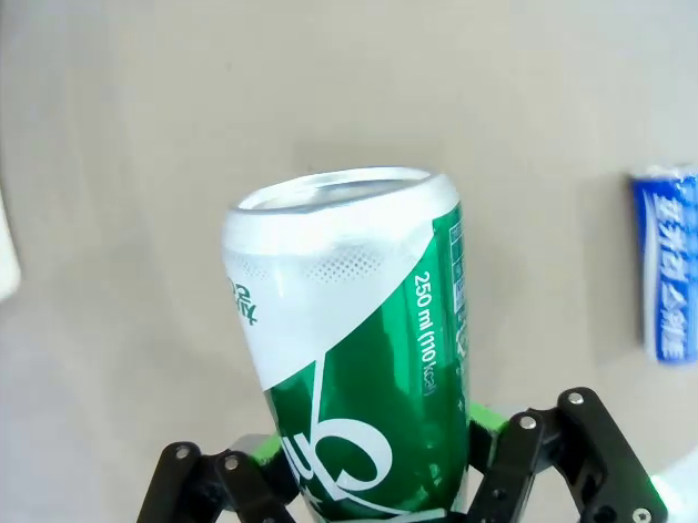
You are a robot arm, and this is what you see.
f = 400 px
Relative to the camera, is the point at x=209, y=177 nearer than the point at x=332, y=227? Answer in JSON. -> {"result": false}
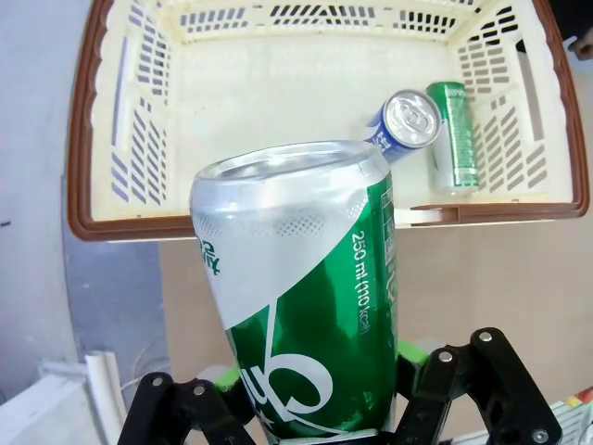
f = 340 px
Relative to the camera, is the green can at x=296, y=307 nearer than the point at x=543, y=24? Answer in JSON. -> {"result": true}
